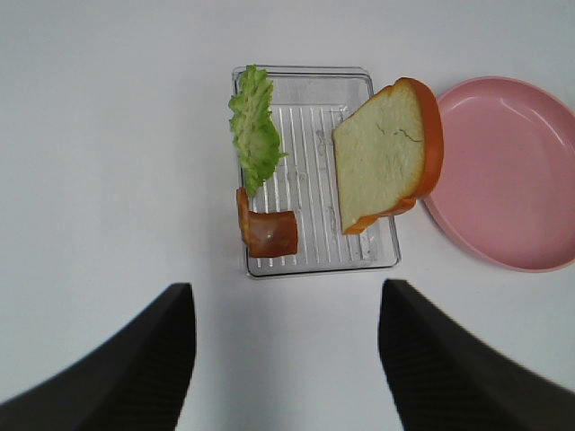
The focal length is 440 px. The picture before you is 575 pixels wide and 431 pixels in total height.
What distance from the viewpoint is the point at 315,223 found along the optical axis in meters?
0.423

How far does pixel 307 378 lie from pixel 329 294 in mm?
73

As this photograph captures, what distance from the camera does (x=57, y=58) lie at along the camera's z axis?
424mm

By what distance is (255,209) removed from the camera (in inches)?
16.41

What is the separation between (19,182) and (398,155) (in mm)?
318

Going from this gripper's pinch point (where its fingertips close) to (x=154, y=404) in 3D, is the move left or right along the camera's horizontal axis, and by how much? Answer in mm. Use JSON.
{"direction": "left", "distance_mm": 26}

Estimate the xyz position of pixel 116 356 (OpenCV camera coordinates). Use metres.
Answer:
(-0.031, 0.029, 0.081)

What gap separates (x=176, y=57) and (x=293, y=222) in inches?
8.07

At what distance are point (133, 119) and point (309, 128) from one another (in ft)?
0.562

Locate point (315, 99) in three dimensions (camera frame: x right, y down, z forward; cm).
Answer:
(3.1, -10.0, 45.7)

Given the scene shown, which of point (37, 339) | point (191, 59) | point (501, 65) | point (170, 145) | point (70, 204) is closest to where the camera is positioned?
point (37, 339)

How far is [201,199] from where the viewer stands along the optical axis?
1.343ft

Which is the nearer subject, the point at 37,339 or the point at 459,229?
the point at 37,339

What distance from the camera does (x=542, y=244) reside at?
453 mm

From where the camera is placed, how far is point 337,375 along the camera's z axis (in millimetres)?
386

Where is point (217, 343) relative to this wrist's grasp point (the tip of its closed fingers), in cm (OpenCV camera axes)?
(-5.7, 9.3, 25.5)

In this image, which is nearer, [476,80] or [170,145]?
[170,145]

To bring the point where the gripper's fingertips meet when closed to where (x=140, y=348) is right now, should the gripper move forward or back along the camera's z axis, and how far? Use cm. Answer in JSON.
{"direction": "back", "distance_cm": 3.7}

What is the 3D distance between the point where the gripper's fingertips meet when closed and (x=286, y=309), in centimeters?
28.2

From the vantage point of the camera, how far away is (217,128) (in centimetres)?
43.3

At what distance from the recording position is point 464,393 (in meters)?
0.072

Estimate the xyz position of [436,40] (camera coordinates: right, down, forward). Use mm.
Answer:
(174, -180, 518)

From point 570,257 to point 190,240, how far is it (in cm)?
36.4

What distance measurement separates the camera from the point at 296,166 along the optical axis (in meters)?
0.437

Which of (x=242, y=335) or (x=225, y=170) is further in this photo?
(x=225, y=170)

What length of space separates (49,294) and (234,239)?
0.155 meters

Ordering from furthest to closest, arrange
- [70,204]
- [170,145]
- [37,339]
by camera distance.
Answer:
[170,145], [70,204], [37,339]
